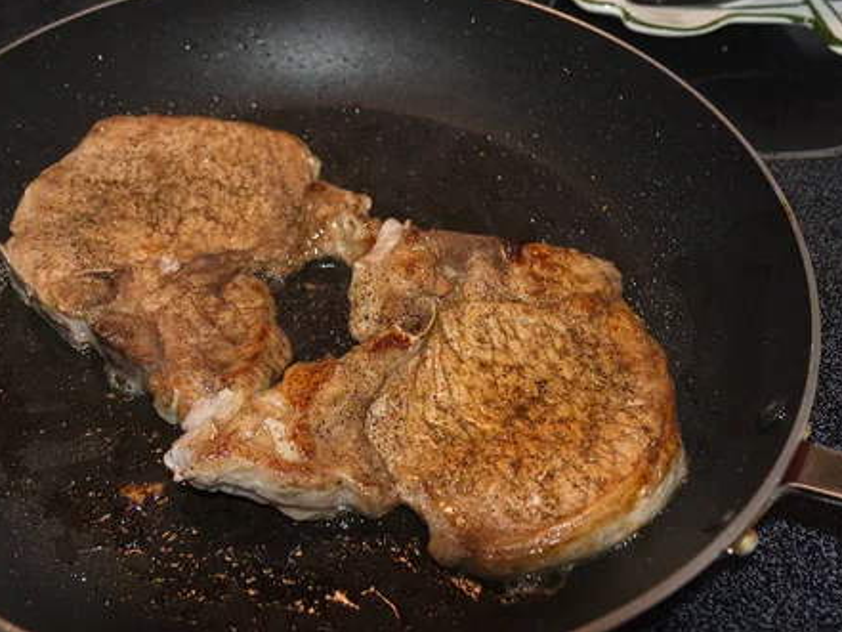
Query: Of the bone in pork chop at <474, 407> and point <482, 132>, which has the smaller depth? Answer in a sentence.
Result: The bone in pork chop at <474, 407> is the nearer one.
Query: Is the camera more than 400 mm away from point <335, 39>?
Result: yes
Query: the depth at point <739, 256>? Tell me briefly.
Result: Looks like 485 mm.
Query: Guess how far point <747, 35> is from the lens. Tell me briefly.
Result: 602 mm or so.
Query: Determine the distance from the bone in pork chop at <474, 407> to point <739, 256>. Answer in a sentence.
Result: The distance is about 110 mm.
